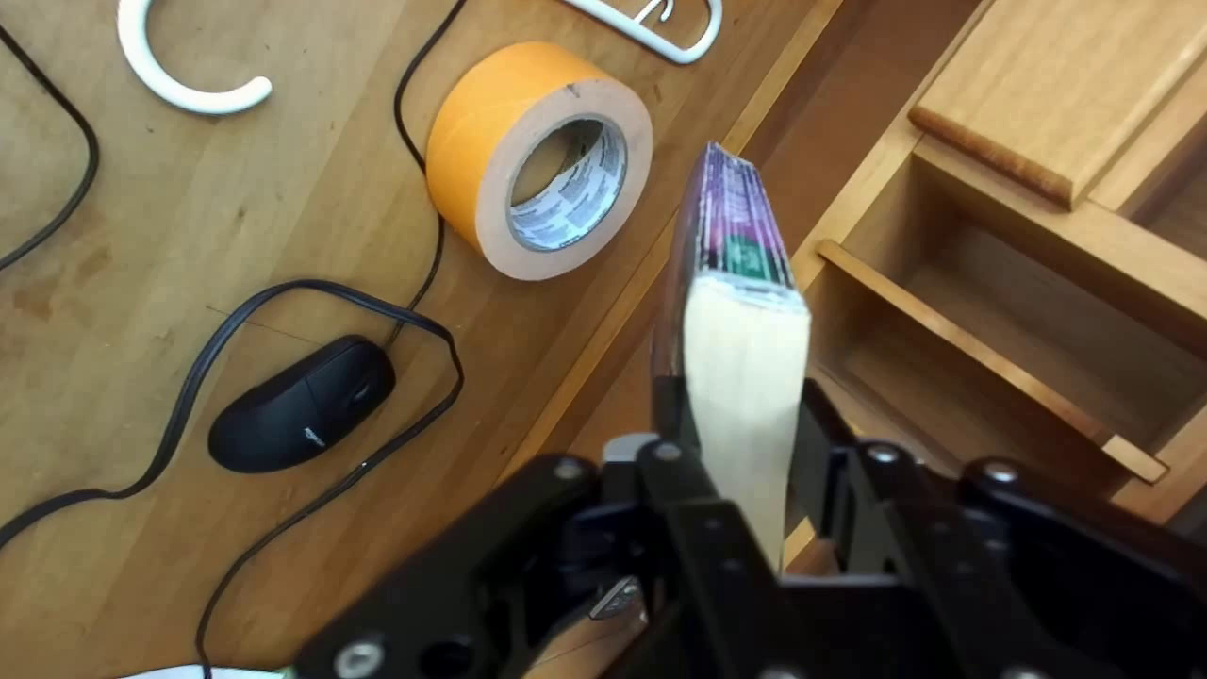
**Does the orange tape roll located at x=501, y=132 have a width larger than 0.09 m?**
yes

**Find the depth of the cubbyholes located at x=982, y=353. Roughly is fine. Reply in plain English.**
Along the camera's viewing axis, the cubbyholes located at x=982, y=353 is 13 in out.

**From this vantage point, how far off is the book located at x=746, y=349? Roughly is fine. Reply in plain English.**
Relative to the camera, the book located at x=746, y=349 sits at a depth of 7 in.

